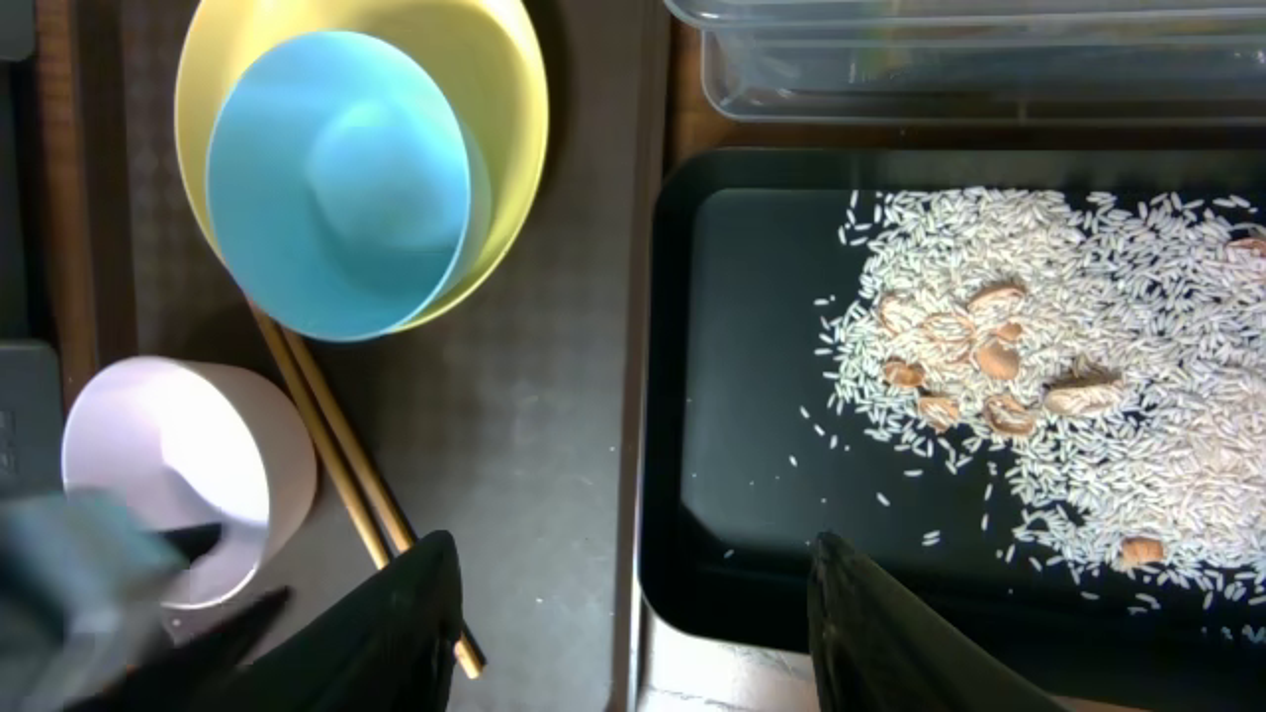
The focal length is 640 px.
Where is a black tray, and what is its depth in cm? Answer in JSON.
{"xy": [748, 258], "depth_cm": 26.6}
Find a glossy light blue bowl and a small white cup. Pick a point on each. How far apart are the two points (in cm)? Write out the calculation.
Glossy light blue bowl: at (337, 155), depth ≈ 29.8 cm
Small white cup: at (186, 442), depth ≈ 34.2 cm
Difference in the image plane ≈ 17.3 cm
Depth difference = 34.2 - 29.8 = 4.4 cm
Straight-line distance = sqrt(difference in the image plane^2 + depth difference^2) = sqrt(17.3^2 + 4.4^2) = 17.9 cm
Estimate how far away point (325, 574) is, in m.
0.34
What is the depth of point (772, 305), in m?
0.27
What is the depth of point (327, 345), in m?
0.32
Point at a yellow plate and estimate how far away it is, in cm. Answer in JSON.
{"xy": [467, 38], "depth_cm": 27.8}
